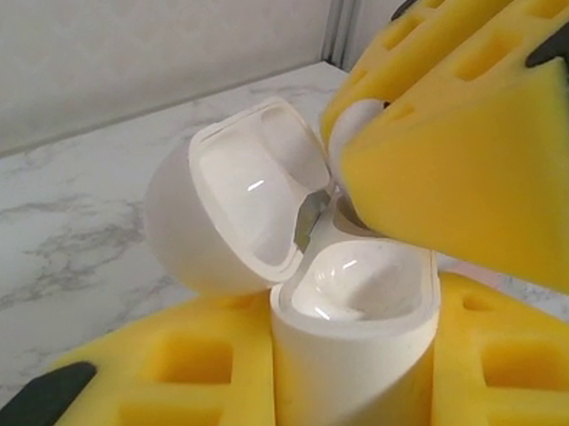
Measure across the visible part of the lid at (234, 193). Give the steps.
True size ≈ 2.1 cm
Edge pixels: (205, 127), (275, 283)
Apparent size = √((275 − 205)² + (283 − 127)²) = 171 px
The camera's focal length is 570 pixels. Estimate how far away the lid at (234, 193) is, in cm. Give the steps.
Distance from the camera = focal length × true size / apparent size = 570 × 2.1 / 171 = 7.0 cm
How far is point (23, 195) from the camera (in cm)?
48.5
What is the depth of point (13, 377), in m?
0.346
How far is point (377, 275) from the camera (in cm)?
8.0
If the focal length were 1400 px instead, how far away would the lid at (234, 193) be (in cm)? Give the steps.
Distance from the camera = focal length × true size / apparent size = 1400 × 2.1 / 171 = 17.2 cm
